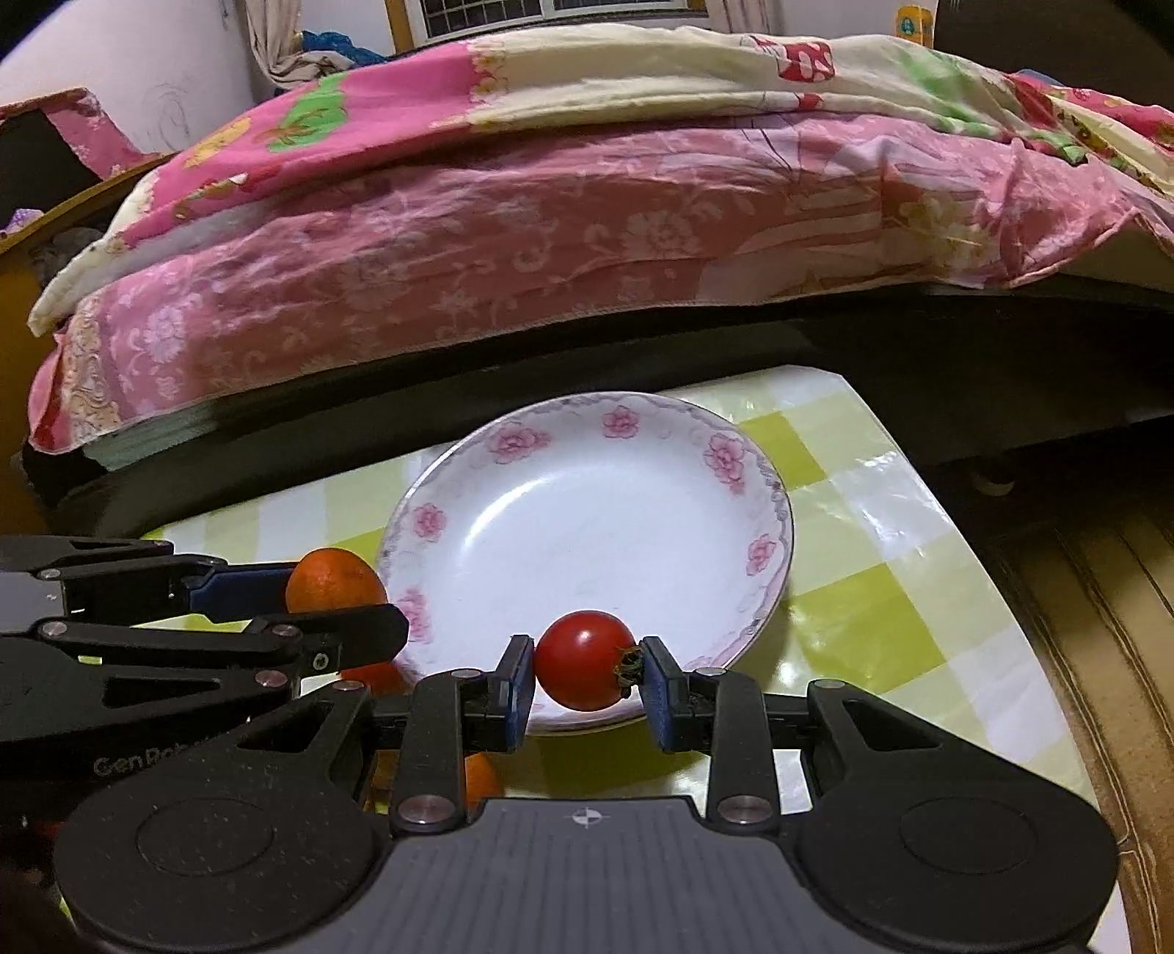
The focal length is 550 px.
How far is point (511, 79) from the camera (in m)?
0.28
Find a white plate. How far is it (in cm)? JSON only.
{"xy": [637, 508], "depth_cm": 26.6}
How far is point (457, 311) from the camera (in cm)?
29.7
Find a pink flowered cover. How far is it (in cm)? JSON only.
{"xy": [328, 253], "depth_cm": 26.7}
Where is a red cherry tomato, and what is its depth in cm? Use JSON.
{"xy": [577, 654], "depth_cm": 13.9}
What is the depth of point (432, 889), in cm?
4.1
